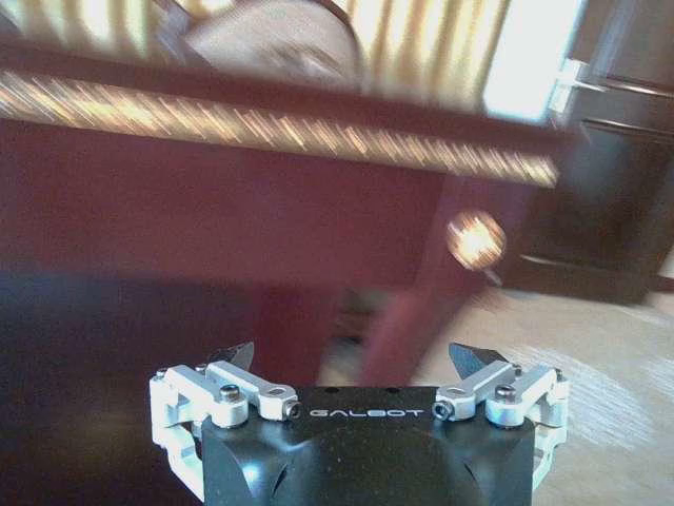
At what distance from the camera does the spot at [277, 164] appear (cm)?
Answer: ~32.7 centimetres.
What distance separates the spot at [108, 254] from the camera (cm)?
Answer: ~32.2 centimetres.
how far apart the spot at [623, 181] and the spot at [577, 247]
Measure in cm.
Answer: ~32.2 centimetres.
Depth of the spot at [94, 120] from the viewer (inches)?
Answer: ~11.2 inches.
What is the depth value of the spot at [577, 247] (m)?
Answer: ~1.834 metres.
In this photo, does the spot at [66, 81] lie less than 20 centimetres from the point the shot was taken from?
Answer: No.
